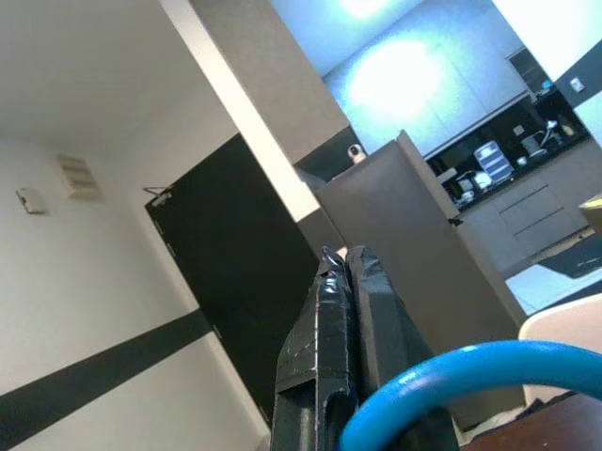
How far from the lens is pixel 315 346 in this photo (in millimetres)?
71

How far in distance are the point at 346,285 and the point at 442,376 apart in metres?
0.026

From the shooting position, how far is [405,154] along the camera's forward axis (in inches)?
57.04

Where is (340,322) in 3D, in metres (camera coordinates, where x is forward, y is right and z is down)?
(0.073, 0.007, 0.019)

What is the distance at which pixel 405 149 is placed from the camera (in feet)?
4.754

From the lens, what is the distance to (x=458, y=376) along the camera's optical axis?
7.1cm

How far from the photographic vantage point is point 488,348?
0.245 feet

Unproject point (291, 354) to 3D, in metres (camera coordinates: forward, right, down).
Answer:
(0.076, -0.002, 0.026)

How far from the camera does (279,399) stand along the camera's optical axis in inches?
3.04

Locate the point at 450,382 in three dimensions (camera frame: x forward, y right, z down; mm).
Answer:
(70, 27, 30)

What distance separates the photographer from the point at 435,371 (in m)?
0.070

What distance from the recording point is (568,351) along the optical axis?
2.85 inches

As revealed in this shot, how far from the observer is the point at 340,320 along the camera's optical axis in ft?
0.240
